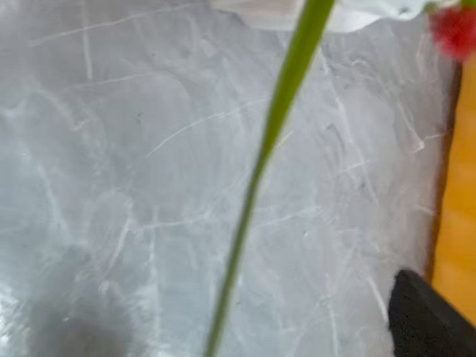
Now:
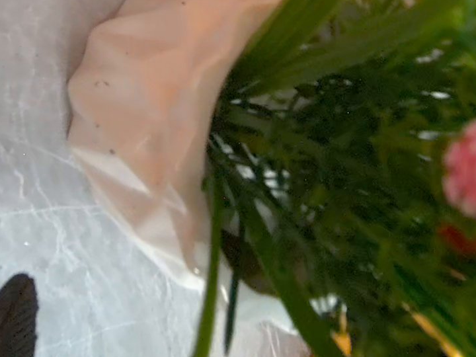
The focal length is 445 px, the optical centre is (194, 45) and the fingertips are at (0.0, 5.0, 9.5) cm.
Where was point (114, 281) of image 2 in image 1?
[247, 64]
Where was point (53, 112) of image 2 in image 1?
out of view
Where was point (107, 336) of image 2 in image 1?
[251, 109]
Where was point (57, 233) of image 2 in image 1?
[191, 25]
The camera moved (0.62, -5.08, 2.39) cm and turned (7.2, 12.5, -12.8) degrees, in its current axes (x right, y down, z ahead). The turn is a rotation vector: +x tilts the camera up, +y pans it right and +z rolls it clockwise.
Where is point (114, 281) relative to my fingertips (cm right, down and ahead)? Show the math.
In image 1: (247, 64)
Lens distortion: small, but non-square pixels can throw off triangulation
Depth by eye ≈ 16.7 cm
Right of the camera ≈ -3.0 cm
Down from the camera ≈ 8.3 cm
From the fingertips = (right, down, depth) − fingertips = (-3.0, 8.3, 16.7) − (0.0, 5.0, 9.5) = (-3.0, 3.3, 7.2) cm
Between the fingers? no
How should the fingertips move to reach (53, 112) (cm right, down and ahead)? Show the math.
In image 1: out of view, so can't triangulate
Depth by eye ≈ 15.4 cm
Right of the camera = (x − centre x) × depth ÷ focal length = (53 − 194) × 15.4 ÷ 445 = -4.9 cm
Down from the camera = (y − centre y) × depth ÷ focal length = (112 − 45) × 15.4 ÷ 445 = 2.3 cm
From the fingertips = (right, down, depth) − fingertips = (-4.9, 2.3, 15.4) − (0.0, 5.0, 9.5) = (-4.9, -2.7, 5.9) cm
Between the fingers? no
